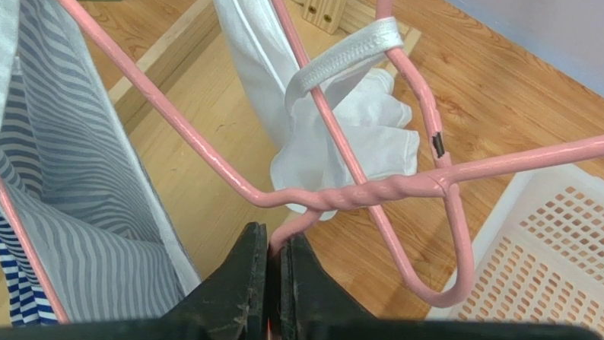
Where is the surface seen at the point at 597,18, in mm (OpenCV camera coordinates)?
(353, -181, 602)

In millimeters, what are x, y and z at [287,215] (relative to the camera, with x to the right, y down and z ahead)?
(-16, 48, 513)

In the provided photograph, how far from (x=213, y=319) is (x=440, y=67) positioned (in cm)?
61.2

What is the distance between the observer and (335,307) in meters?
0.08

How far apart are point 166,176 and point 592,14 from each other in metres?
0.53

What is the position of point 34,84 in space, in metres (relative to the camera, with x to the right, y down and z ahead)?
(-0.098, -0.031, 0.175)

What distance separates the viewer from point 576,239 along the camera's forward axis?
0.51 metres

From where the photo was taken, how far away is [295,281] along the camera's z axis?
9.6 cm

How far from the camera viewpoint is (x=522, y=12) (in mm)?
649

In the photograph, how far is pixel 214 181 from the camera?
519 mm

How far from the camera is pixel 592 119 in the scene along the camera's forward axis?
2.107 feet

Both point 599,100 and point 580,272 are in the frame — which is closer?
point 580,272

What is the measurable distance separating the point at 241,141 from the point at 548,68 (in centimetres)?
42.5

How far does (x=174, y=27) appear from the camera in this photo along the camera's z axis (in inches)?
21.09

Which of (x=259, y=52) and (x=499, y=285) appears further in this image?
(x=499, y=285)

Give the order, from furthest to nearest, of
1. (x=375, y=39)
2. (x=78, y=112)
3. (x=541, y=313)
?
(x=541, y=313)
(x=78, y=112)
(x=375, y=39)

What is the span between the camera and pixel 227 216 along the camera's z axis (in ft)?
1.66

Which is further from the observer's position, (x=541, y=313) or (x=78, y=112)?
(x=541, y=313)

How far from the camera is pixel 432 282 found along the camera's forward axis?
518mm

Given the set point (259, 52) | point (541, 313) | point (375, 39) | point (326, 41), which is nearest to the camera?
point (375, 39)

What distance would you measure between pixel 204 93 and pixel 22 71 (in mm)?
396

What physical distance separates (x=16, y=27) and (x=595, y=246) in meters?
0.54

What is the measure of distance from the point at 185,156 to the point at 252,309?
460 millimetres
